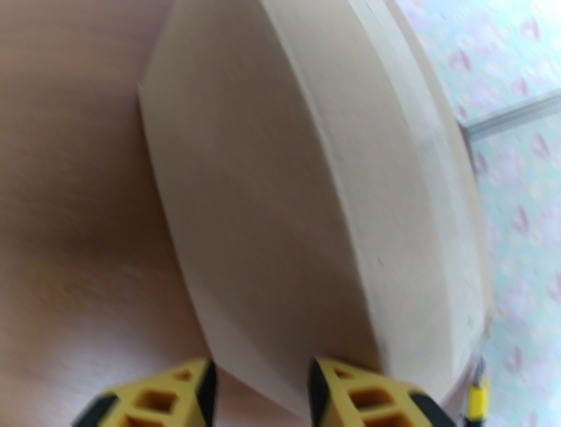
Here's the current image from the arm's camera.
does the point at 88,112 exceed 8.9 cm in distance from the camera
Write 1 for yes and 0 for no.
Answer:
1
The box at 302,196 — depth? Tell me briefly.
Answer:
The depth of the box at 302,196 is 8.5 cm.
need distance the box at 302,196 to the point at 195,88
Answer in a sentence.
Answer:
The straight-line distance between the box at 302,196 and the point at 195,88 is 7.7 cm.
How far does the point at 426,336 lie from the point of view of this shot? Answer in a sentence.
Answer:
The distance between the lens and the point at 426,336 is 8.8 cm.
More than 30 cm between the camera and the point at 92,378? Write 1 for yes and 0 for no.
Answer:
0
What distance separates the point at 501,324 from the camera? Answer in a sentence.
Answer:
By my estimate, the point at 501,324 is 46.8 cm from the camera.
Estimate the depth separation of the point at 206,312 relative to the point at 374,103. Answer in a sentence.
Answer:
The front-to-back separation from the point at 374,103 back to the point at 206,312 is 10.0 cm.
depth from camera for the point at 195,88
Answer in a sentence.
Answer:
By my estimate, the point at 195,88 is 12.1 cm from the camera.
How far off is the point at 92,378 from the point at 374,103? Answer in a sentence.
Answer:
A string stretched from the point at 374,103 to the point at 92,378 would measure 23.7 cm.
